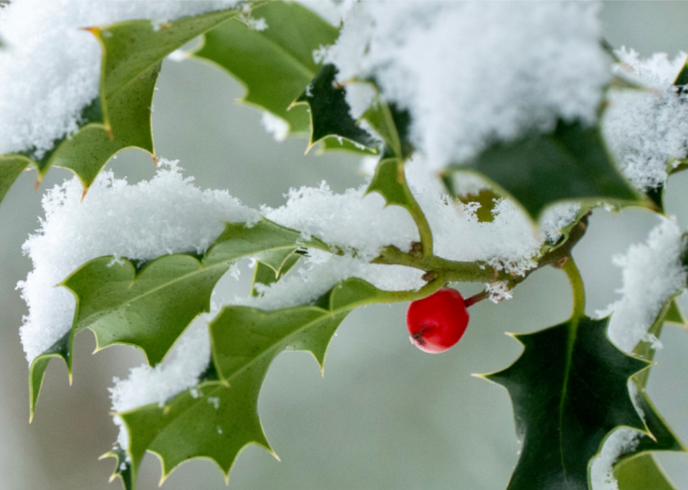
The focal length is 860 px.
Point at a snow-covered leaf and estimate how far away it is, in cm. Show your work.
Pixel: (159, 293)
Edges: (32, 364), (299, 232)
Size in pixels = √((299 - 32)² + (364 - 232)²) = 298 px
Actual size ≈ 4.2 cm
Depth = focal length × actual size / size in pixels = 860 × 4.2 / 298 = 12.1 cm
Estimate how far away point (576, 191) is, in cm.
8.8
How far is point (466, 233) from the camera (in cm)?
12.5
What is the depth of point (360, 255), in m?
0.120
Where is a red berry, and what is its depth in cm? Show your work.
Pixel: (437, 321)
Edges: (416, 344), (460, 294)
Size in pixels = √((460 - 416)² + (344 - 294)²) = 67 px
Actual size ≈ 1.0 cm
Depth = focal length × actual size / size in pixels = 860 × 1.0 / 67 = 12.8 cm
